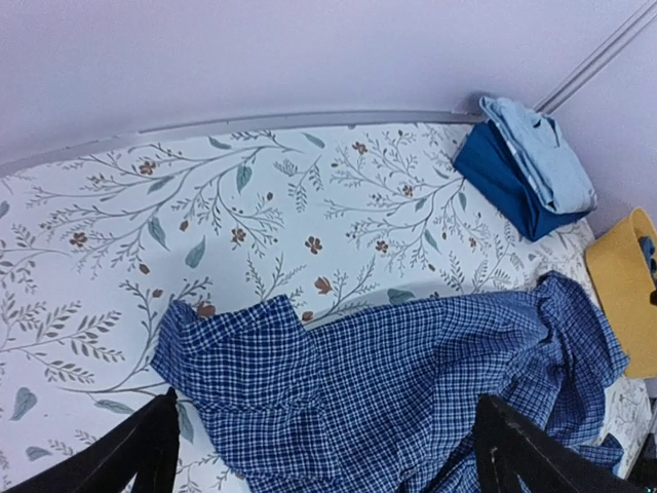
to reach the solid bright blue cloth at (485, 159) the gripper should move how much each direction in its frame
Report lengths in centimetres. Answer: right by 21, then up by 0, then forward by 38
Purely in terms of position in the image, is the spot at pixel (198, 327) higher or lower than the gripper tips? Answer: higher
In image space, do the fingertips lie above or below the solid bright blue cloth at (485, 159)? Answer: below
